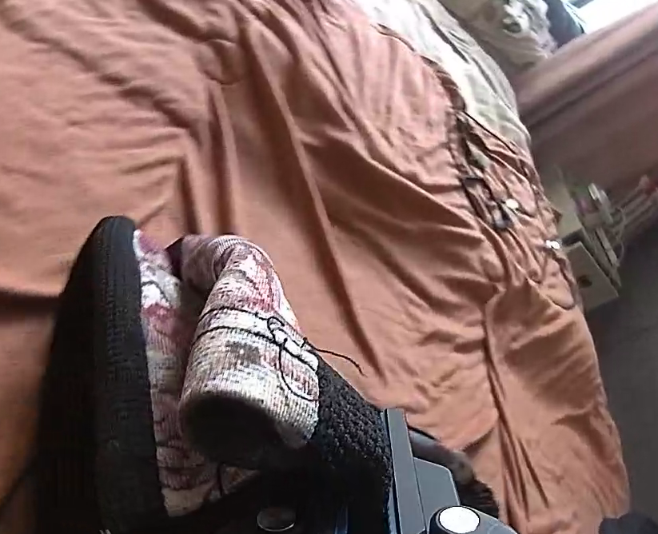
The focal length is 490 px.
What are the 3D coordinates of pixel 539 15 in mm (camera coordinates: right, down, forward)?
(707, -883, 1436)

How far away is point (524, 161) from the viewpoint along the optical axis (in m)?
0.94

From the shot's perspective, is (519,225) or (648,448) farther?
(648,448)

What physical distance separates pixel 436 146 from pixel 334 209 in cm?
27.2

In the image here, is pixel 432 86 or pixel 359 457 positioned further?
pixel 432 86

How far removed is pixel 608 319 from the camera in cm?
165.2

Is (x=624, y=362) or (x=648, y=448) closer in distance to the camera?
(x=648, y=448)

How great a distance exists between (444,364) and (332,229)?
0.537ft

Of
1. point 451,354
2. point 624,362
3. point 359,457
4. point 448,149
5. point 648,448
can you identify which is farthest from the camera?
point 624,362

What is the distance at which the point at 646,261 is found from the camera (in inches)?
63.86

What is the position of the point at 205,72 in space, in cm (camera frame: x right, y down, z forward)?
(-10.8, -16.8, 39.5)

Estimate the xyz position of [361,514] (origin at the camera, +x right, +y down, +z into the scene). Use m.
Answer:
(0.006, 0.046, 0.084)

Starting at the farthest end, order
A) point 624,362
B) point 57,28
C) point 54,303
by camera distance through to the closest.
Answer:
point 624,362, point 57,28, point 54,303

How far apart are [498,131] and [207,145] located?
2.502 ft

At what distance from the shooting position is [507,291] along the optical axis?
1.884ft

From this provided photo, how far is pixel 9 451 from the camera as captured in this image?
166 millimetres

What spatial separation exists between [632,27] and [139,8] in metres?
1.52

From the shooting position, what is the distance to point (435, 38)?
1.02 meters

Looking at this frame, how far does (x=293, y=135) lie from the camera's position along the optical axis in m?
0.41

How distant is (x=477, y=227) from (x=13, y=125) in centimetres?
51.6

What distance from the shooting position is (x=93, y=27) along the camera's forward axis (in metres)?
0.32

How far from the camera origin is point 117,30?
336 millimetres

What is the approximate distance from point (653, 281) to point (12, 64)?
1944 millimetres
